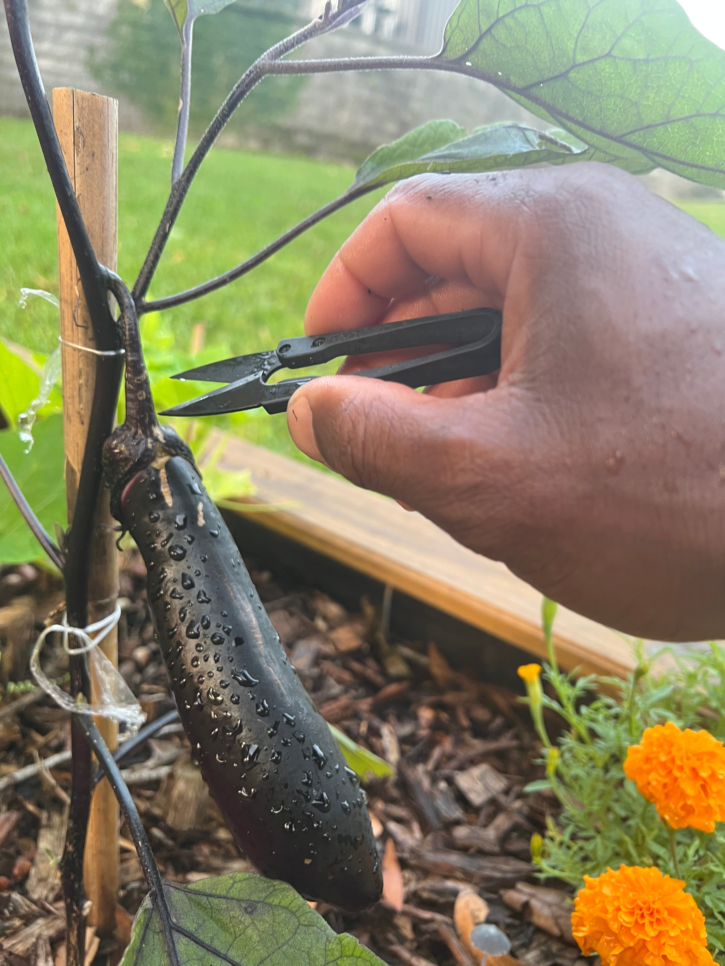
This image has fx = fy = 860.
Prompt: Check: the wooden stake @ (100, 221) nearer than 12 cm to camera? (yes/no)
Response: No.

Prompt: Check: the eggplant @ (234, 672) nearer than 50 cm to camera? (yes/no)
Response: Yes.

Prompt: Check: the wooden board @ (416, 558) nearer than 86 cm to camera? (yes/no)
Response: Yes.

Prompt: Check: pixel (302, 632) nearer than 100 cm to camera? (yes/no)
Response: Yes.

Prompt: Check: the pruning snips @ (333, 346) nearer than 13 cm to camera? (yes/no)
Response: No.

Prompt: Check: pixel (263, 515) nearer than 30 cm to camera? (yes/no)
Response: No.

